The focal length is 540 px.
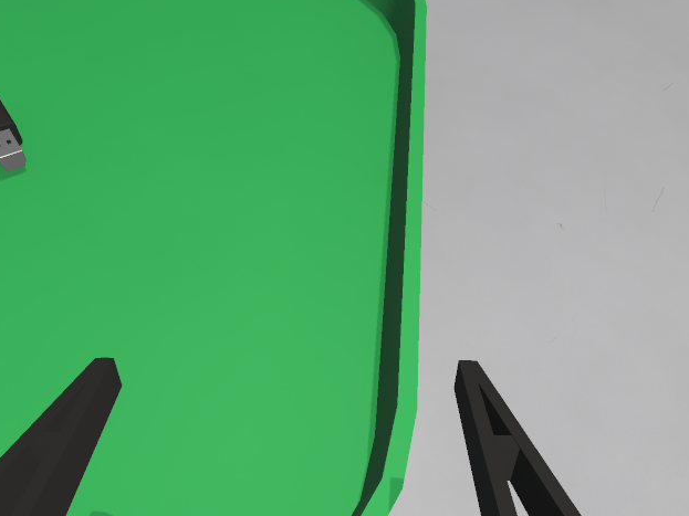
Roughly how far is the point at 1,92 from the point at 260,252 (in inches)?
4.81

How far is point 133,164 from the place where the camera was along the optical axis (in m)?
0.20

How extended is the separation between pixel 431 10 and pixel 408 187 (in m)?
0.16

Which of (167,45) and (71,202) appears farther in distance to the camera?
(167,45)

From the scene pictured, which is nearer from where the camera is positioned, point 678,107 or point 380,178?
point 380,178

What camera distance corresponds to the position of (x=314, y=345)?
0.561ft

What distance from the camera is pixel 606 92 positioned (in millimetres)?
278

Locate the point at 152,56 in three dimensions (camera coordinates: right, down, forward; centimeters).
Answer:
(-8.3, -8.7, 23.3)

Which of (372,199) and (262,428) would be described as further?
(372,199)

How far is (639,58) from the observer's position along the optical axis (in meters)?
0.30

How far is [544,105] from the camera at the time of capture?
264 mm

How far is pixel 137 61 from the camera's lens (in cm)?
23.0

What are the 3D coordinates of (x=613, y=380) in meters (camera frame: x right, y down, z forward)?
(0.092, 0.042, 0.185)

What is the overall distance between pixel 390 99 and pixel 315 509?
0.565ft

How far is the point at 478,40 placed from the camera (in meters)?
0.29

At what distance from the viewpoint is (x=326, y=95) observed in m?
0.24
